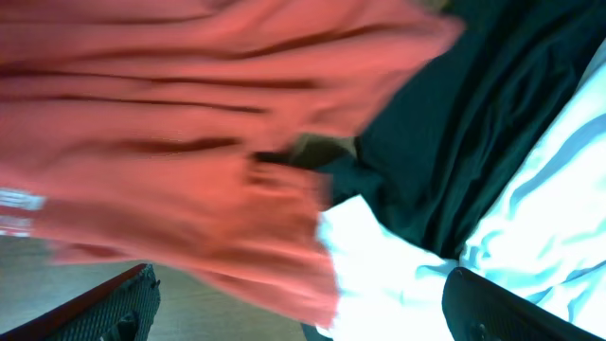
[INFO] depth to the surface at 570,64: 11in
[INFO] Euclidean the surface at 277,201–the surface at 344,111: 5in
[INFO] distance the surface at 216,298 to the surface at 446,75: 13in
